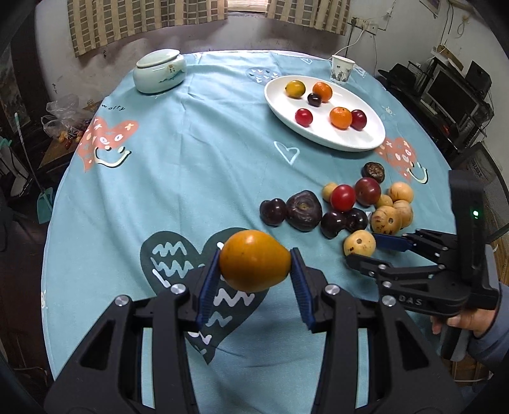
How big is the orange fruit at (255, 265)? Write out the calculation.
Real size ≈ 3.8 cm
Opposite edges: (226, 240), (277, 283)
Apparent size = √((277 - 226)² + (283 - 240)²) = 67 px
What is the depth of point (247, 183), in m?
0.249
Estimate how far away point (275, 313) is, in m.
0.171
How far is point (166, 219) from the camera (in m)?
0.211
